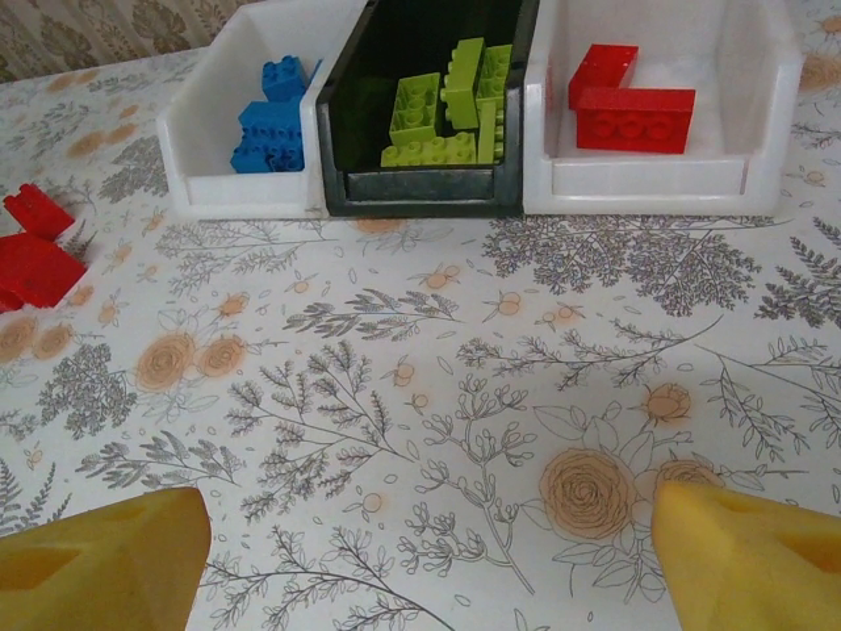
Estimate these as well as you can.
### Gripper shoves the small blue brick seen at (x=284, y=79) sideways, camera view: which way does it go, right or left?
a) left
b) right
a)

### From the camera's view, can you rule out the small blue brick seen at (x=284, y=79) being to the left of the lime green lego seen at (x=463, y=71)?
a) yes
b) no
b)

